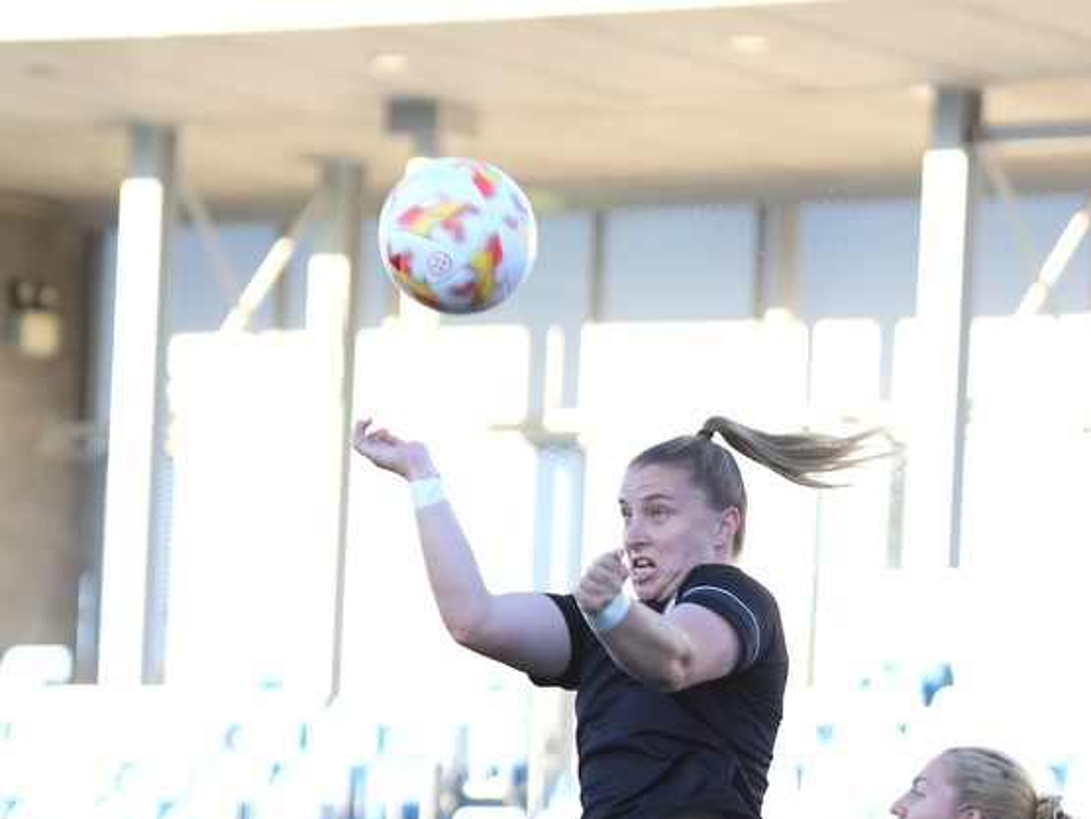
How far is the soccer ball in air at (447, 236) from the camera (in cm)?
867.2
